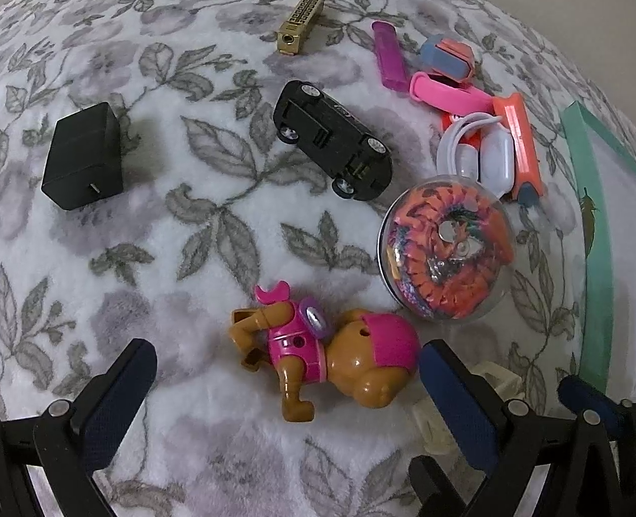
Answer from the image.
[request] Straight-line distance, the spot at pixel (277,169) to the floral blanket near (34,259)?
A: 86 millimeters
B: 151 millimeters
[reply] B
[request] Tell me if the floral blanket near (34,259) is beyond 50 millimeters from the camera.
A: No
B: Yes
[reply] B
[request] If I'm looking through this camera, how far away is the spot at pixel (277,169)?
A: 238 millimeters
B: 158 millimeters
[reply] B
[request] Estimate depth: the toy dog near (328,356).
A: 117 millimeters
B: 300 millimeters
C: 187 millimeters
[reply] A
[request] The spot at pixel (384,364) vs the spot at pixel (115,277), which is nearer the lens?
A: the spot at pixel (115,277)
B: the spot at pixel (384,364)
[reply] B
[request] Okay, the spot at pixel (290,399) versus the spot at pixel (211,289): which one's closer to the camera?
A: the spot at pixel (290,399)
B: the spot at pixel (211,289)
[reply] A
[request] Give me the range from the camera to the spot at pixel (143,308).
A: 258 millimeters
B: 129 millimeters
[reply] B
